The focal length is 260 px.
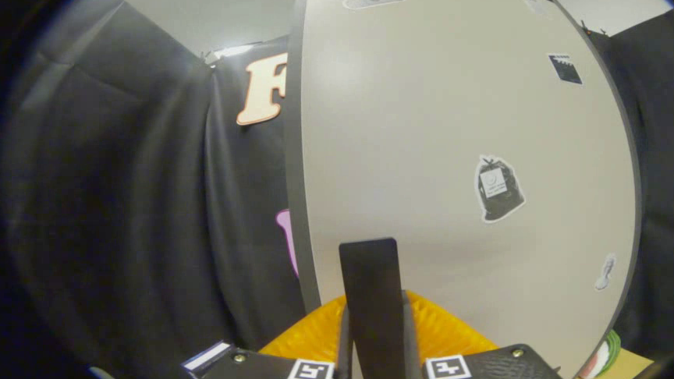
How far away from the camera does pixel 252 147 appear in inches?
20.51

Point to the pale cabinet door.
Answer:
(451, 136)

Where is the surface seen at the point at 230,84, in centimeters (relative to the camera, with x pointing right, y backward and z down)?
(-29.4, -58.6, -31.3)

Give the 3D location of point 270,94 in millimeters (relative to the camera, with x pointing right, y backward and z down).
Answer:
(-162, -545, -249)

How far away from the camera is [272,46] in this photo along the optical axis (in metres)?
0.624

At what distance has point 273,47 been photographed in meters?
0.622

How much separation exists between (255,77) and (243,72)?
0.224ft

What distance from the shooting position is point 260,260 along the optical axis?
44.2 centimetres

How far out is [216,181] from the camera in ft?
1.634

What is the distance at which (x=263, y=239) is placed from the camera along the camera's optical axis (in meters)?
0.454

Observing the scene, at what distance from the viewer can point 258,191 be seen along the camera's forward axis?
48.9 centimetres

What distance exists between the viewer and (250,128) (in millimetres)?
536
